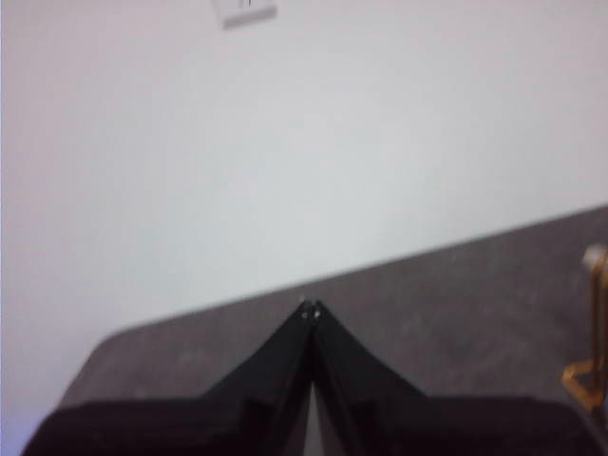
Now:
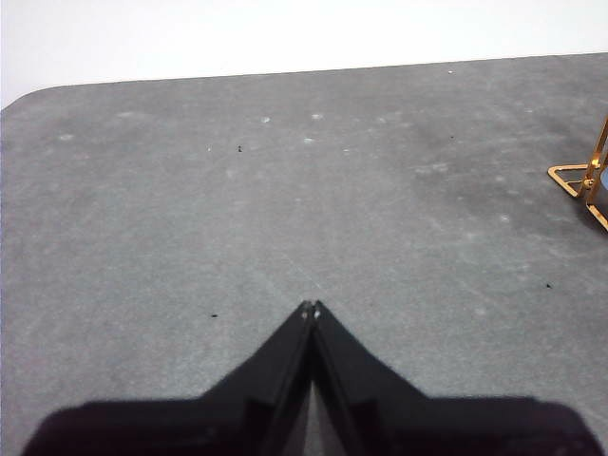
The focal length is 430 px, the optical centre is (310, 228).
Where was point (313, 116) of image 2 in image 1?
hidden
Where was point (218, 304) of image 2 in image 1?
out of view
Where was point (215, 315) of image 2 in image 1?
out of view
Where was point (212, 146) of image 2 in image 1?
hidden
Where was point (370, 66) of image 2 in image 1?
[383, 261]
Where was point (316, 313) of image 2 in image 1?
on the gripper
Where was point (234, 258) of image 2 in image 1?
out of view
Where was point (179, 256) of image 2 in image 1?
out of view
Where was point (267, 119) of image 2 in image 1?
hidden
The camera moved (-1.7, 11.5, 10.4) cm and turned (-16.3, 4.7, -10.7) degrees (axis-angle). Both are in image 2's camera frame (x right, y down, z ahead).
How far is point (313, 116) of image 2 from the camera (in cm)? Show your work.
Match in image 1: hidden, so can't triangulate
Depth by eye: about 53.7 cm
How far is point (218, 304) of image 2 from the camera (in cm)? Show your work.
Match in image 1: out of view, so can't triangulate
Depth by eye: about 28.4 cm
